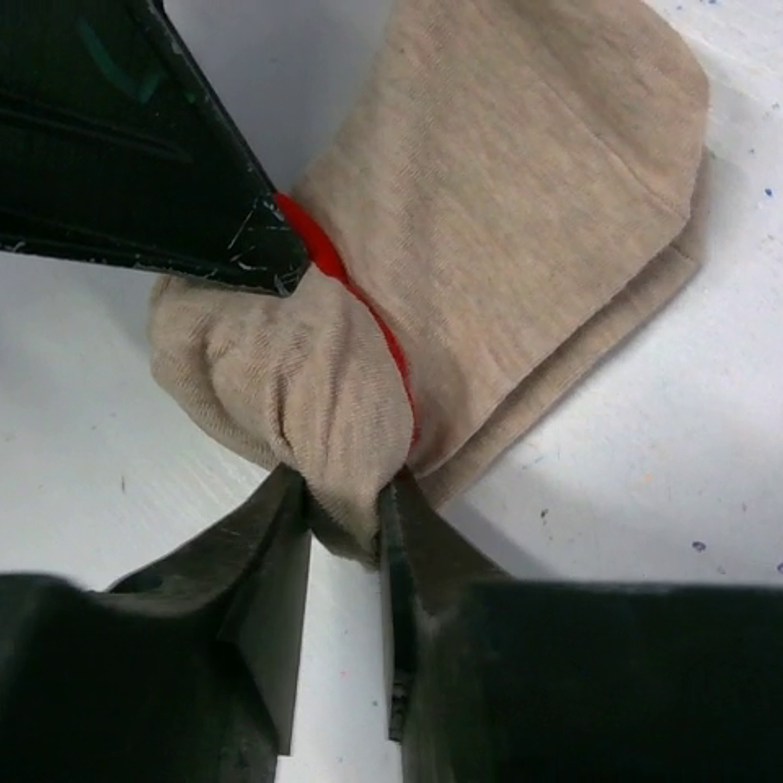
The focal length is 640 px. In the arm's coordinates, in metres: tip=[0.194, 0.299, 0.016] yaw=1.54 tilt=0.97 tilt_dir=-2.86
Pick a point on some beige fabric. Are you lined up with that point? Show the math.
Beige fabric: at (498, 191)
Going straight down, the gripper lands at: (362, 464)
Error right in the picture: about 0.035 m
Error up in the picture: about 0.061 m
Picture right, in the arm's axes = (cos(yaw), sin(yaw)) = (cos(1.54), sin(1.54)) = (0.031, 1.000)
Picture up, in the arm's axes = (-sin(yaw), cos(yaw)) = (-1.000, 0.031)
Move = error right * picture right + error up * picture up = 0.035 * (0.031, 1.000) + 0.061 * (-1.000, 0.031) = (-0.060, 0.037) m
Target = tip + move = (0.194, 0.299) + (-0.060, 0.037) = (0.134, 0.336) m
Length of the move = sqrt((-0.060)^2 + 0.037^2) = 0.070 m
Lined up (within 0.02 m)? 0.070 >= 0.02, so no
